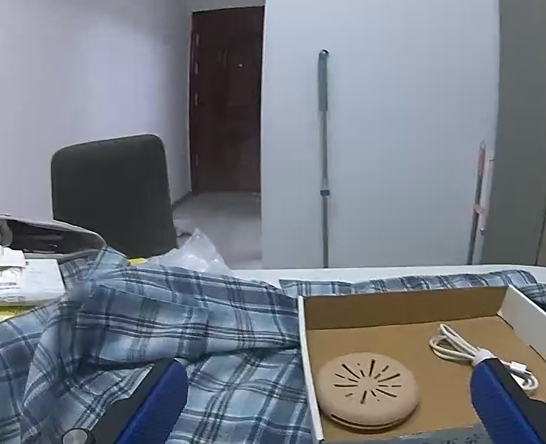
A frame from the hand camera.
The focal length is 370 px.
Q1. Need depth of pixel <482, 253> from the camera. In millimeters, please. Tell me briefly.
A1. Relative to the camera, pixel <482, 253> sits at a depth of 1394 millimeters.

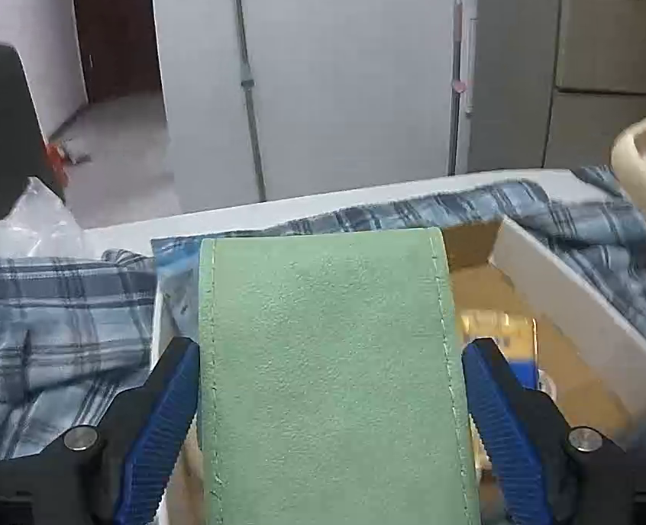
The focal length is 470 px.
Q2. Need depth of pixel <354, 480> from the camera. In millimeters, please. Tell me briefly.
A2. Relative to the camera, pixel <354, 480> sits at a depth of 108 millimeters.

